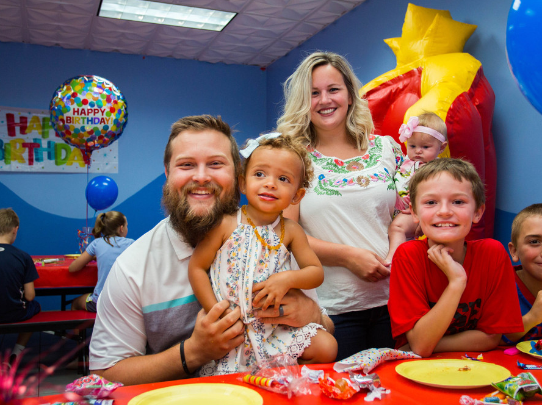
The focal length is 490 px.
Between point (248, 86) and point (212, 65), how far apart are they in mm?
629

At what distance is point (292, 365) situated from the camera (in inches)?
45.1

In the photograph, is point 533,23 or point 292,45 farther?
point 292,45

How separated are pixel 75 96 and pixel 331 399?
468 cm

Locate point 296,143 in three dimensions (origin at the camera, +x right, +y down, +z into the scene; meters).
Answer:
(0.09, -0.21, 1.75)

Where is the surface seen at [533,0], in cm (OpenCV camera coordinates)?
(56, -43, 103)

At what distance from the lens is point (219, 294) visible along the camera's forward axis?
1.49m

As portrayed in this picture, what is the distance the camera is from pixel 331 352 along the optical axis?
1.52 m

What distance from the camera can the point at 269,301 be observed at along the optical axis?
1.46 m

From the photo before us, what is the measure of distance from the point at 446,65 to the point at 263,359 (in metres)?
2.56

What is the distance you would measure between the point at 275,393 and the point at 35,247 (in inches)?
246

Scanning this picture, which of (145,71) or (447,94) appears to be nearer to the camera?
(447,94)

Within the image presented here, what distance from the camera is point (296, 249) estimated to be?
1693 millimetres

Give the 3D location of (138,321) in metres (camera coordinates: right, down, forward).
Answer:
(-0.38, 0.34, 1.44)

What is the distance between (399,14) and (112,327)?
4257mm

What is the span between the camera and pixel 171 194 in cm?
154

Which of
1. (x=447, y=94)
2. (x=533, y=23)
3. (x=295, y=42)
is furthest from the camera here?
(x=295, y=42)

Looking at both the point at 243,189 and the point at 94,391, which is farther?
the point at 243,189

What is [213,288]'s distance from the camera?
1505mm

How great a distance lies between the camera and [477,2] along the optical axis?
3755 mm

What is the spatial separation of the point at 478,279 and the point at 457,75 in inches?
82.0

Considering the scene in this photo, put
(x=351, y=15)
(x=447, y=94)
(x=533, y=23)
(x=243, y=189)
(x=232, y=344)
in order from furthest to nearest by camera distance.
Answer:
1. (x=351, y=15)
2. (x=447, y=94)
3. (x=243, y=189)
4. (x=232, y=344)
5. (x=533, y=23)

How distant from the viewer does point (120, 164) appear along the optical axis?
698 cm
